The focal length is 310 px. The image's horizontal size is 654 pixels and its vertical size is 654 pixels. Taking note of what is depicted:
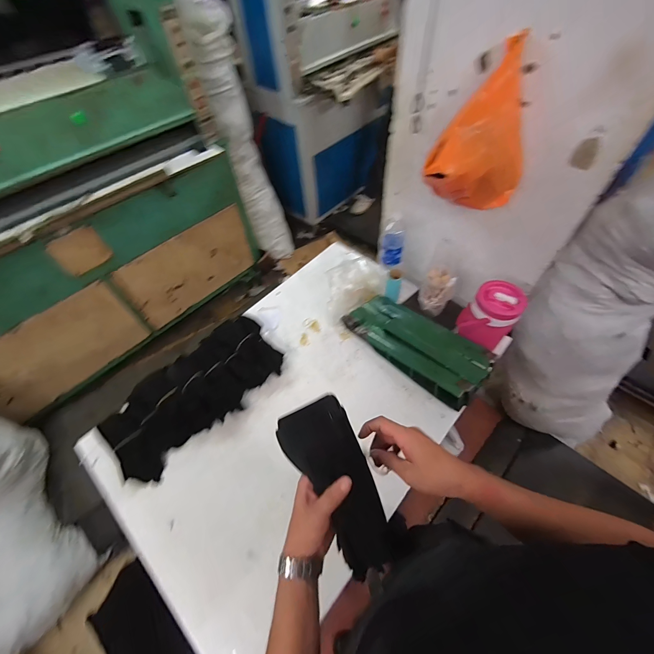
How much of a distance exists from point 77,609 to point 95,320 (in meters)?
1.292

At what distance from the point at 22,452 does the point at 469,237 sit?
1.961m

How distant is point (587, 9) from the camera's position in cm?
62.9

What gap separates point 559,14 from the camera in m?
0.683

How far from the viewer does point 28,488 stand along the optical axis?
51.62 inches

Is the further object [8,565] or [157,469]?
[8,565]

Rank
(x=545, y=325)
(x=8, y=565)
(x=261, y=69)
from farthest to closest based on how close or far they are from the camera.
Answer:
(x=261, y=69), (x=8, y=565), (x=545, y=325)

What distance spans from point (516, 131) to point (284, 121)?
172.1 cm

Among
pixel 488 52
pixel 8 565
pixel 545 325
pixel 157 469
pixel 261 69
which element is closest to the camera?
pixel 488 52

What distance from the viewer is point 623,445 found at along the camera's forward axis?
147.5 cm

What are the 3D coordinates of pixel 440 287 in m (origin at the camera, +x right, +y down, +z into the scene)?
(0.396, -0.139, 1.077)

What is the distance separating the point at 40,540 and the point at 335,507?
5.441ft

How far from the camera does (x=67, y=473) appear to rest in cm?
146.2

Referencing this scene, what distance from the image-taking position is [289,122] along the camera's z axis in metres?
2.035

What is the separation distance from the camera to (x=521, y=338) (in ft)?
3.858

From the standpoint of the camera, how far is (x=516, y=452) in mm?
1396

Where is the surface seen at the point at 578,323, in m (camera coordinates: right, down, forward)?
(0.817, -0.012, 1.005)

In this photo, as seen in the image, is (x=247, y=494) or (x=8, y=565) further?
(x=8, y=565)

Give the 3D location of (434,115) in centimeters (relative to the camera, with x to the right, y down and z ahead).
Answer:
(31.7, -62.4, 91.0)

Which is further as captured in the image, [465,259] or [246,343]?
[465,259]

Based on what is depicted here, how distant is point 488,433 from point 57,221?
2.028 m

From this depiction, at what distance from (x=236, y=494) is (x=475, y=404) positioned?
3.729 ft

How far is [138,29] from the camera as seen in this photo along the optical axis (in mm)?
1346
